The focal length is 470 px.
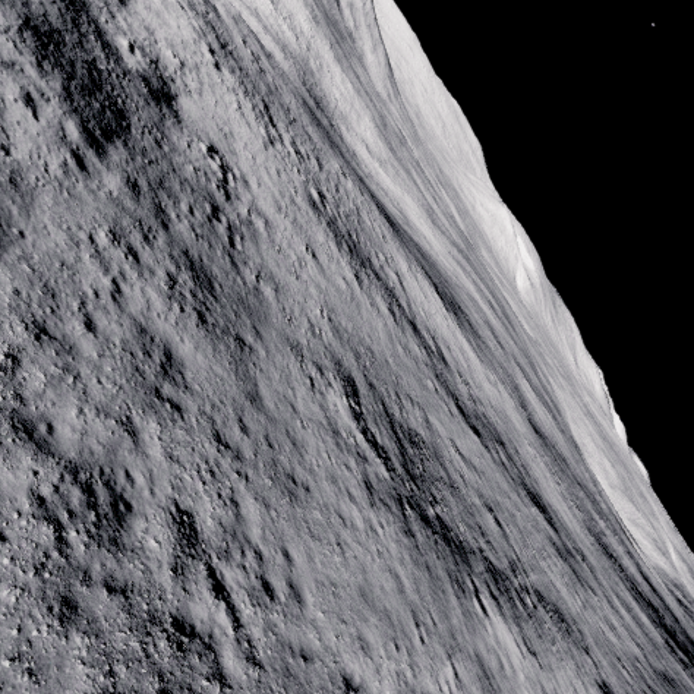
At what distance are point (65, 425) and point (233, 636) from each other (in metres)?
4.65

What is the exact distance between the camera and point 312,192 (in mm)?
29283

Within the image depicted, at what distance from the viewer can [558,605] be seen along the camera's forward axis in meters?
22.8

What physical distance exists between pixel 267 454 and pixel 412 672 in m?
6.40

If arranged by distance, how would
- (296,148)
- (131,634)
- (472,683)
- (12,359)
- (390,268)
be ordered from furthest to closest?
1. (390,268)
2. (296,148)
3. (472,683)
4. (12,359)
5. (131,634)

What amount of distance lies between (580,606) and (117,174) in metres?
30.6

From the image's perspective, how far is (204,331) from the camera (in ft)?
42.3

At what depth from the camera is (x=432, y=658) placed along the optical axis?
11.8 metres

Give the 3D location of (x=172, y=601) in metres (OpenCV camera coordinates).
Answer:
(-2.87, 4.19, 7.49)

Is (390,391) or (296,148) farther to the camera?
(296,148)

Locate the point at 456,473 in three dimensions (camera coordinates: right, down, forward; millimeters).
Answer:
(5333, 6212, 22321)

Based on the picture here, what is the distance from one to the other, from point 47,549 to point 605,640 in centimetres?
3070

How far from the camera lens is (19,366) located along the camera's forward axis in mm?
7953

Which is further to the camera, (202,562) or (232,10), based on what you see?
(232,10)

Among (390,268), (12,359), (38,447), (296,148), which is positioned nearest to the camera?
(38,447)

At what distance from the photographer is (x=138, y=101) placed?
17081mm

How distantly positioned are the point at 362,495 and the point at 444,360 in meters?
21.5

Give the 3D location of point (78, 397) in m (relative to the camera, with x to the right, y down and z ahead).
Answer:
(-4.83, 0.94, 8.49)

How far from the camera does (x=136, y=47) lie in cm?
1947

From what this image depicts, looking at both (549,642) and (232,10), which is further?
(232,10)

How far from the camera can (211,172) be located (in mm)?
18897

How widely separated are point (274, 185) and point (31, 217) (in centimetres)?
1529

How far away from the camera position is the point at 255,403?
12771 mm
